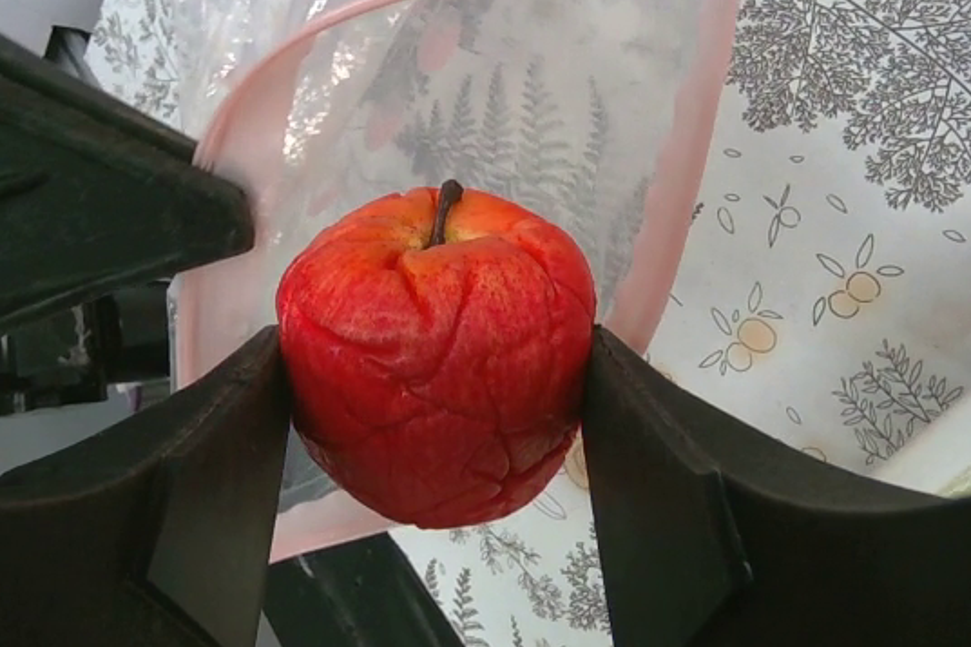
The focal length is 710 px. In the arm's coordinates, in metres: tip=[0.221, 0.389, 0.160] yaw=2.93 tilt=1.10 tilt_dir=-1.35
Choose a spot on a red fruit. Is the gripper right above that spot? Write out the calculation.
Red fruit: at (435, 316)
Going straight down, the gripper lands at: (439, 344)
Error right in the picture ≈ 0.020 m
Error up in the picture ≈ 0.006 m
Picture right, in the arm's axes = (cos(yaw), sin(yaw)) = (cos(2.93), sin(2.93)) = (-0.978, 0.210)
Picture up, in the arm's axes = (-sin(yaw), cos(yaw)) = (-0.210, -0.978)
Move = error right × picture right + error up × picture up = 0.020 × (-0.978, 0.210) + 0.006 × (-0.210, -0.978) = (-0.021, -0.002) m
Goal = tip + move = (0.221, 0.389) + (-0.021, -0.002) = (0.200, 0.387) m
Distance to move = √((-0.021)² + (-0.002)²) = 0.021 m
Lined up (within 0.02 m)? 0.021 ≥ 0.02, so no
